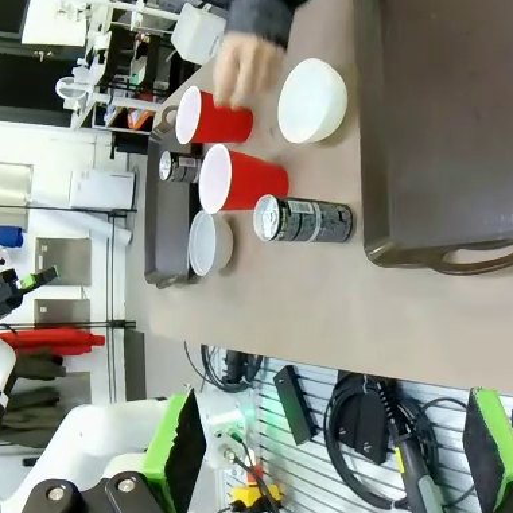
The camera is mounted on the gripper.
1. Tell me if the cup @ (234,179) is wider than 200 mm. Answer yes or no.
No
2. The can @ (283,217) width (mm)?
48 mm
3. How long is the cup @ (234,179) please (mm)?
131 mm
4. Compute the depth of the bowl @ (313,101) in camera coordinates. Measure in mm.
596 mm
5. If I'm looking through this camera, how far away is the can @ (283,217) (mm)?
527 mm
